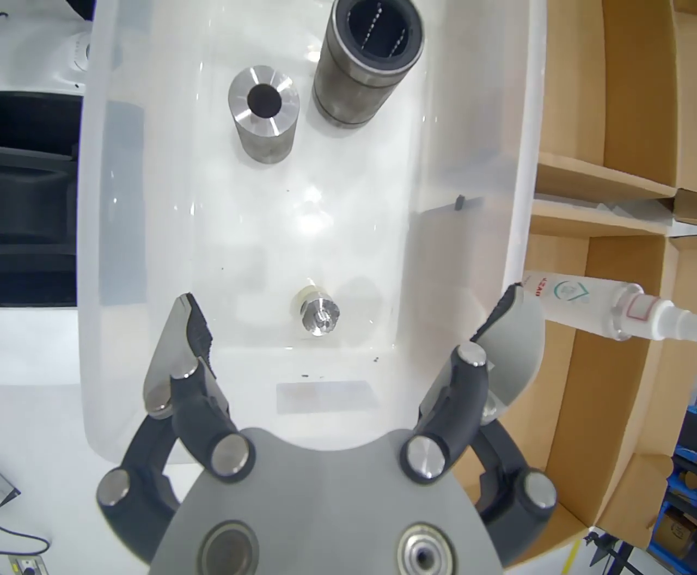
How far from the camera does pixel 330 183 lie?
200mm

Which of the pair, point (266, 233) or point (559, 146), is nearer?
point (266, 233)

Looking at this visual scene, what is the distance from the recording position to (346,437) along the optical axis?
233mm

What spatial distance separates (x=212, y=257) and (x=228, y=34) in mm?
157

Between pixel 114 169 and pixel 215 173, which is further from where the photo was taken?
pixel 215 173

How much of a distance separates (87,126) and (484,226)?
0.183 meters

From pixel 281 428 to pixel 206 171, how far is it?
0.211m

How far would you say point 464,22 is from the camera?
16.0 centimetres

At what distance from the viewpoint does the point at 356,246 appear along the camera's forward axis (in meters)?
0.211

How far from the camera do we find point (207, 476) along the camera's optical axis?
0.176 ft

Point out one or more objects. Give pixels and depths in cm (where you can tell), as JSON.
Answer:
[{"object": "white bottle", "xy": [594, 309], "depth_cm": 16.6}, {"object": "larger dark bearing", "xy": [367, 59], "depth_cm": 12.6}, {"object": "short steel sleeve", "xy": [266, 110], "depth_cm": 14.6}, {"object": "clear plastic bin", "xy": [108, 216]}, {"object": "small silver fitting", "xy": [318, 317], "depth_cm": 17.3}]

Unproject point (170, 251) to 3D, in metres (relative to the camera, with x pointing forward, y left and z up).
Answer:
(0.184, 0.121, 0.019)

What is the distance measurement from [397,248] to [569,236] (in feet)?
0.607

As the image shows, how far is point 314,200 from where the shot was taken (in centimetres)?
19.9

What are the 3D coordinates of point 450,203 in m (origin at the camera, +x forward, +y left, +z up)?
(0.173, -0.074, 0.050)

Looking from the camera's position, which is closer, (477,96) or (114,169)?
(114,169)

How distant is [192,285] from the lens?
19.0 centimetres

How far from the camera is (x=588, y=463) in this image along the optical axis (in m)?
0.252
